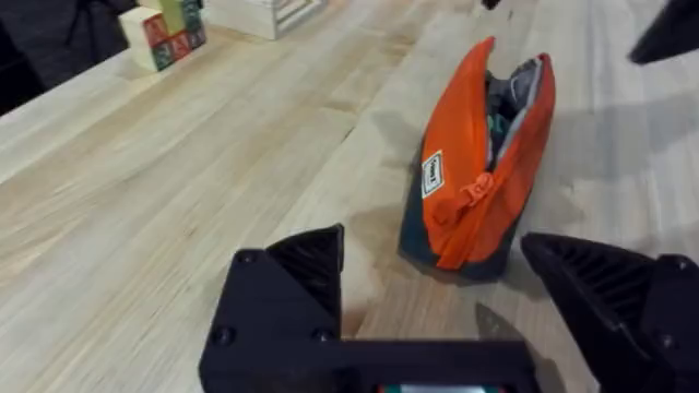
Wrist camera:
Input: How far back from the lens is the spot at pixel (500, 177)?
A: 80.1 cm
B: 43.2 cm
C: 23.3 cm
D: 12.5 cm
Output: C
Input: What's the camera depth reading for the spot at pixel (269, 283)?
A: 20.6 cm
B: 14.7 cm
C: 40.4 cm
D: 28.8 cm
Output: B
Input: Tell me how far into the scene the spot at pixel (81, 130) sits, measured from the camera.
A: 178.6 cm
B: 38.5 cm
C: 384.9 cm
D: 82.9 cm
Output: B
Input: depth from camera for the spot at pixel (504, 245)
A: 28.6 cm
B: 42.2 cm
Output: A
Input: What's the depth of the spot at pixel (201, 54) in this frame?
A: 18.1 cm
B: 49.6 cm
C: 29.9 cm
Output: B
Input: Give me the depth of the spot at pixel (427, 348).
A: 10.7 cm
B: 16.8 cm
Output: A
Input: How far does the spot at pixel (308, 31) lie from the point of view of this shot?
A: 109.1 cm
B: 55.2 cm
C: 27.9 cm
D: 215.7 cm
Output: B
